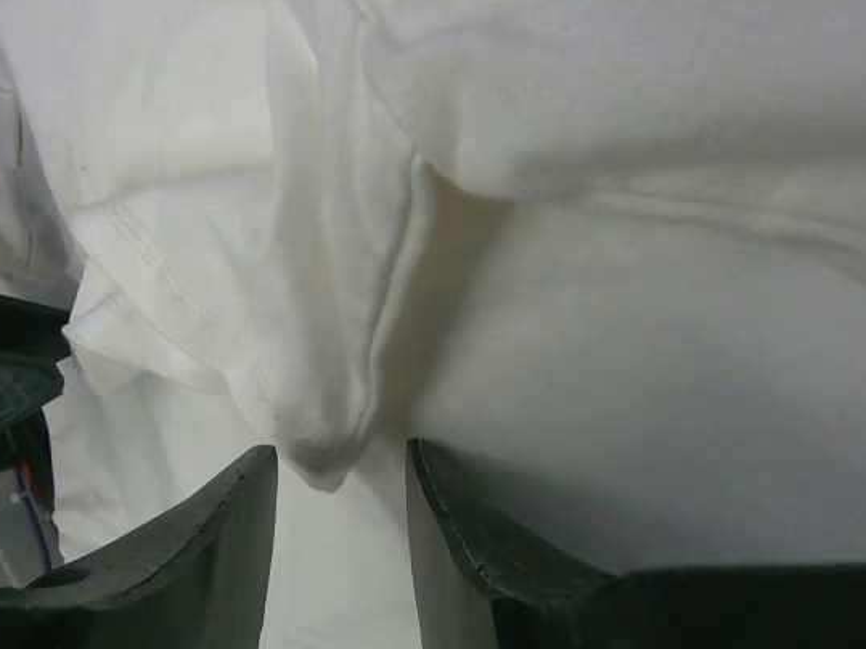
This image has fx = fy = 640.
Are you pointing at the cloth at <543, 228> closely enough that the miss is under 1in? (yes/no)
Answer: no
